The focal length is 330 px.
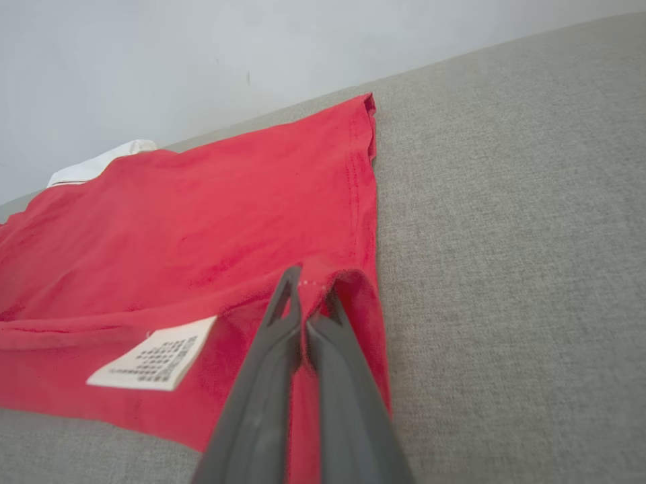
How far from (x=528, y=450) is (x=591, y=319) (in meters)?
0.058

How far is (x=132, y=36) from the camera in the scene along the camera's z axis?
48.0 centimetres

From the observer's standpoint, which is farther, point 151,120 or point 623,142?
point 151,120

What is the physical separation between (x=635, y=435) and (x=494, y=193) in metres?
0.122

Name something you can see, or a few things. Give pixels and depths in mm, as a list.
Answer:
- garment (168,229): 250 mm

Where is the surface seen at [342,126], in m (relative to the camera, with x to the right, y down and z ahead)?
(0.016, -0.092, 0.272)

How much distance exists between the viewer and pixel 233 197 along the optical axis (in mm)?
253

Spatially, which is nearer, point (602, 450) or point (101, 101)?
point (602, 450)

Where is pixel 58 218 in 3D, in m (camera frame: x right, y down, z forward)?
(-0.276, -0.025, 0.336)

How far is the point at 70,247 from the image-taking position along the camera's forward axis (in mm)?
284

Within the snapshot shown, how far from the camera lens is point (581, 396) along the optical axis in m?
0.111

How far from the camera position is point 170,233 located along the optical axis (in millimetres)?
245

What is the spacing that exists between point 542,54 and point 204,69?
0.434 meters

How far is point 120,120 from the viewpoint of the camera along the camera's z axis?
1.866ft

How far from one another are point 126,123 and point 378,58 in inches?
16.87

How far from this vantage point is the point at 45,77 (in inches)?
20.73

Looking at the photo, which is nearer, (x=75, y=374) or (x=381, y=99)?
(x=75, y=374)

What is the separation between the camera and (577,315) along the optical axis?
0.129 metres
